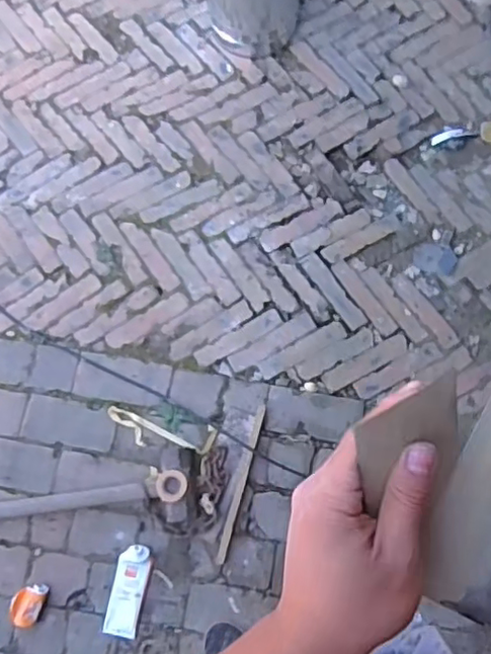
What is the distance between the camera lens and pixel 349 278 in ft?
4.97

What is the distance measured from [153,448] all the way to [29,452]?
0.944ft

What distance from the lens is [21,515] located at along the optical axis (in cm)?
142.0

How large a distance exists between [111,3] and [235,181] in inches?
26.13

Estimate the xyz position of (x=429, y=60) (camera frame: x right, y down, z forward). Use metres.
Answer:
(0.502, -0.720, 1.659)

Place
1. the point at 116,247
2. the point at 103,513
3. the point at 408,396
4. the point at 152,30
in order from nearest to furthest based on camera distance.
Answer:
the point at 408,396
the point at 103,513
the point at 116,247
the point at 152,30

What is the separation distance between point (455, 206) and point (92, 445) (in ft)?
3.52

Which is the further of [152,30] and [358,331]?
[152,30]

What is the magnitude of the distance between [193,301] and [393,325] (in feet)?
1.61

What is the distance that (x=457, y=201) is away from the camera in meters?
1.56

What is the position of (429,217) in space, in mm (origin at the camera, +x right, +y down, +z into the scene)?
(474, -280, 1550)

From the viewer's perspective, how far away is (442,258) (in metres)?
1.50

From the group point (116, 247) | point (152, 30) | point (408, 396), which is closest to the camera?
point (408, 396)

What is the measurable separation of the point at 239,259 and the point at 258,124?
1.267ft

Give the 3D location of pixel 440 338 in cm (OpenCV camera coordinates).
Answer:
(47.5, 2.9, 145.5)

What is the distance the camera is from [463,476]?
0.37 m

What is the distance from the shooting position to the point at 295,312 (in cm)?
149.1

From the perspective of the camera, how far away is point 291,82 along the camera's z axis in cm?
165.9

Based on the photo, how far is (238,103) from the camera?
1669mm

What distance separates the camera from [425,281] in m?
1.50

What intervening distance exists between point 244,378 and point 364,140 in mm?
715

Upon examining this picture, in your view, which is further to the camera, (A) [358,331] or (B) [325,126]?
(B) [325,126]
